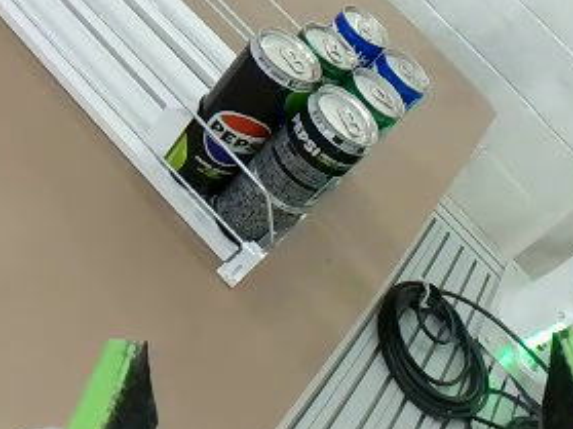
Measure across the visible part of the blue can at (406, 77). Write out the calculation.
Physical size ≈ 5.1 cm
Edge pixels: (384, 50), (422, 96)
Apparent size = √((422 − 384)² + (96 − 50)²) = 60 px
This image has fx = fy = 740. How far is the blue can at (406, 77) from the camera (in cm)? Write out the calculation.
Distance = focal length × physical size ÷ apparent size = 740 × 5.1 ÷ 60 = 62.9 cm
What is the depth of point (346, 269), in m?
0.636
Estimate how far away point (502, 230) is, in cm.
211.2
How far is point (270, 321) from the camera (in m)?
0.542
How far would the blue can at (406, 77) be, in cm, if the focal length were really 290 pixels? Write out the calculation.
Distance = focal length × physical size ÷ apparent size = 290 × 5.1 ÷ 60 = 24.6 cm
